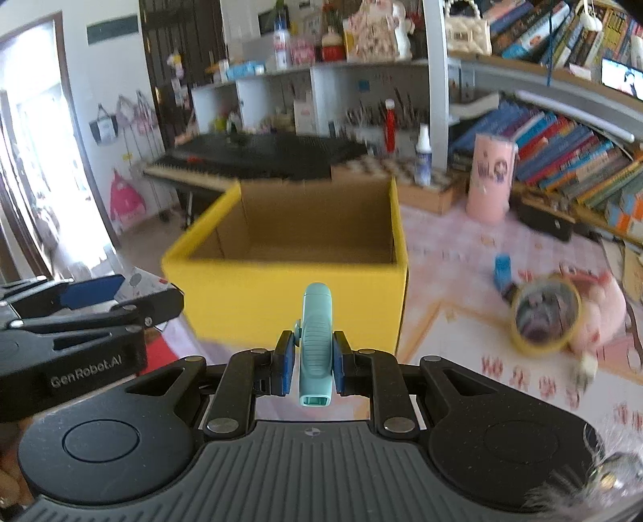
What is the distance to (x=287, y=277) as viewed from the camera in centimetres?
25.7

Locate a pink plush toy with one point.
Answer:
(603, 305)

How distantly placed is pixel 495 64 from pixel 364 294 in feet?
1.895

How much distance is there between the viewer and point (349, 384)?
0.304ft

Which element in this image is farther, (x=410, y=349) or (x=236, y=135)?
(x=236, y=135)

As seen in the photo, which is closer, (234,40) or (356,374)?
(356,374)

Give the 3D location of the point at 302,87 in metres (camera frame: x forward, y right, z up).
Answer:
(1.102, -0.030, 0.754)

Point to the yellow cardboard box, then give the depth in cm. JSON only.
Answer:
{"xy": [289, 297], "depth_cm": 27.2}

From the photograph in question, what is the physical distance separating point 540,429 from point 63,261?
3.267 meters

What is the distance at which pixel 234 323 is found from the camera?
0.313 metres

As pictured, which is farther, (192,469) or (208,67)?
(208,67)

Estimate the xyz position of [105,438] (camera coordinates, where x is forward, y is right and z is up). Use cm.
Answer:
(4.3, -4.2, -3.5)

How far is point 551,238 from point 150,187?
2.705 meters

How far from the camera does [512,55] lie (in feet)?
1.336

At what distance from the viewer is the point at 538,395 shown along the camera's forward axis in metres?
0.225

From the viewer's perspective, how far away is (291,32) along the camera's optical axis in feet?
3.094

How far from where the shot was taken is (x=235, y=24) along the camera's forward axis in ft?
3.641

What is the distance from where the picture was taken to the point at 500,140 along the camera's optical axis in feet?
1.405

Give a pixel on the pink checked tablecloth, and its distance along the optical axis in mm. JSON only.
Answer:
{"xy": [450, 241], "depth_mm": 467}

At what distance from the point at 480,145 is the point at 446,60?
227 millimetres
